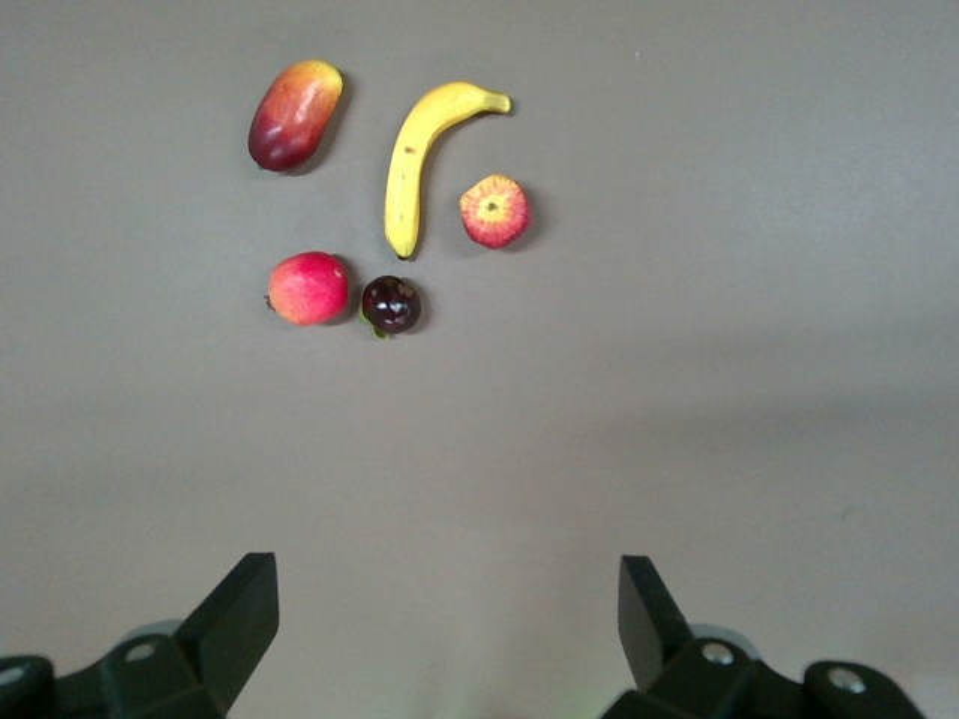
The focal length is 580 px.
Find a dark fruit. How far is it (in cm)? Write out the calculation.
Position in the image: (391, 300)
Endpoints: (361, 306), (420, 306)
Apparent span = 420 - 361 = 59 px
True span ≈ 5.9 cm
Distance from the camera = focal length · true span / apparent span = 580 · 5.9 / 59 = 58.0 cm
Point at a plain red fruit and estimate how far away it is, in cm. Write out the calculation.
Position in the image: (307, 292)
Endpoints: (268, 288), (348, 288)
Apparent span = 348 - 268 = 80 px
True span ≈ 7.8 cm
Distance from the camera = focal length · true span / apparent span = 580 · 7.8 / 80 = 56.5 cm
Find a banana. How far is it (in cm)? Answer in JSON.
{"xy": [451, 104], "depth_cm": 56.7}
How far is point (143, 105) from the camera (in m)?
0.626
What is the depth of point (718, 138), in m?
0.580
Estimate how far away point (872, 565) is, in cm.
62.9
